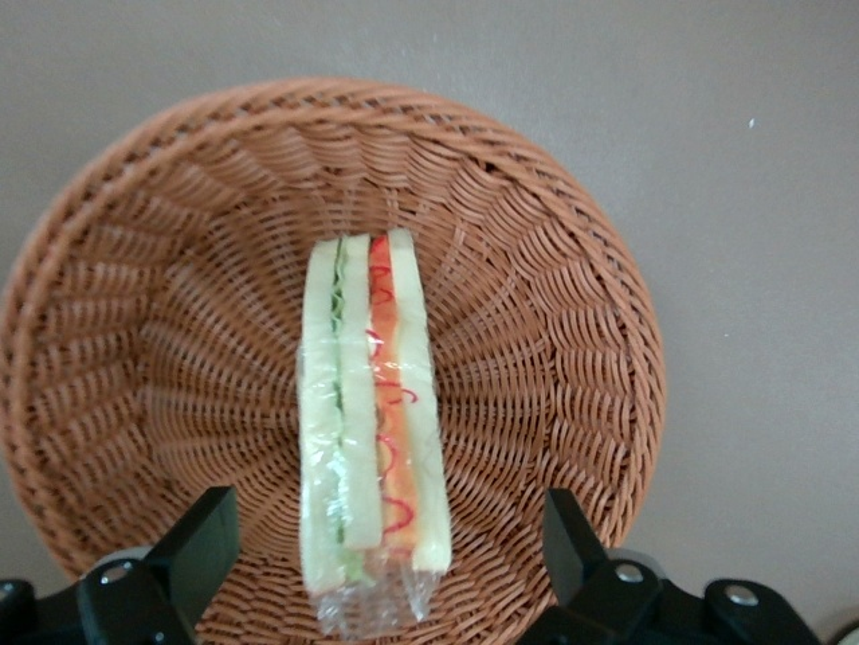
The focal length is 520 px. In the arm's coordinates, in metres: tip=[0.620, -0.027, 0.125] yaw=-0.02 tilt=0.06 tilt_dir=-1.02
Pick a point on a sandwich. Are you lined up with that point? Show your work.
Sandwich: pixel (369, 430)
Where the gripper would land: (395, 480)
Error right in the image ≈ -0.009 m
Error up in the image ≈ 0.013 m
Image right, in the arm's axes = (cos(yaw), sin(yaw)) = (cos(-0.02), sin(-0.02)) = (1.000, -0.020)
Image up, in the arm's axes = (-sin(yaw), cos(yaw)) = (0.020, 1.000)
Move = error right × image right + error up × image up = -0.009 × (1.000, -0.020) + 0.013 × (0.020, 1.000) = (-0.009, 0.013) m
Target = tip + move = (0.620, -0.027) + (-0.009, 0.013) = (0.611, -0.014) m
Distance to move = √((-0.009)² + 0.013²) = 0.016 m
Lined up (within 0.02 m)? 0.016 < 0.02, so yes
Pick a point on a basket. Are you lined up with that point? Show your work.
Basket: pixel (163, 269)
Where the gripper would land: (395, 480)
Error right in the image ≈ -0.115 m
Error up in the image ≈ 0.062 m
Image right, in the arm's axes = (cos(yaw), sin(yaw)) = (cos(-0.02), sin(-0.02)) = (1.000, -0.020)
Image up, in the arm's axes = (-sin(yaw), cos(yaw)) = (0.020, 1.000)
Move = error right × image right + error up × image up = -0.115 × (1.000, -0.020) + 0.062 × (0.020, 1.000) = (-0.114, 0.064) m
Target = tip + move = (0.620, -0.027) + (-0.114, 0.064) = (0.506, 0.037) m
Distance to move = √((-0.114)² + 0.064²) = 0.131 m
Lined up (within 0.02 m)? 0.131 ≥ 0.02, so no
